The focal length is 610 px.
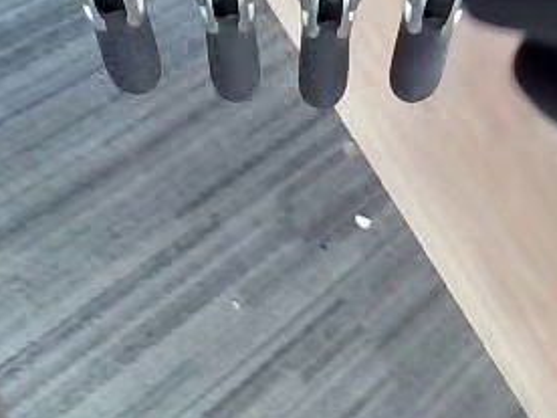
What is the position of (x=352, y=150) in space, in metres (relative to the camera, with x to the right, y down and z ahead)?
(0.086, -0.067, 0.694)

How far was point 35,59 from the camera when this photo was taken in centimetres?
58.1

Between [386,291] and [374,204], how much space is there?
0.100m

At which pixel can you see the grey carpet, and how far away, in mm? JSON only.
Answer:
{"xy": [243, 364], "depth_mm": 625}

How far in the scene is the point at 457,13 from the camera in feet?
0.427

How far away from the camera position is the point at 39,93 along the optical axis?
579 millimetres

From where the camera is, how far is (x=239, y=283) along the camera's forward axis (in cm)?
63.1

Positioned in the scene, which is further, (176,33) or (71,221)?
(176,33)

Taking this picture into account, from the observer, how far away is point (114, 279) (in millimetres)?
588

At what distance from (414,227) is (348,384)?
191 millimetres

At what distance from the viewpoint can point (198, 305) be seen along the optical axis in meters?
0.615

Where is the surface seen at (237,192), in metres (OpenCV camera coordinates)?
(-0.042, -0.017, 0.640)

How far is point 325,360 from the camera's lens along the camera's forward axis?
65.9 cm

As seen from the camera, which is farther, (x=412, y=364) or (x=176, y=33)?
(x=412, y=364)

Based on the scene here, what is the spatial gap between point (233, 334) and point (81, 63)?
0.304 m

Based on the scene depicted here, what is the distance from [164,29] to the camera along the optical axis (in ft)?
2.052

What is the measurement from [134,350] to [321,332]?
7.75 inches

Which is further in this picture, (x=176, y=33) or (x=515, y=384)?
(x=515, y=384)
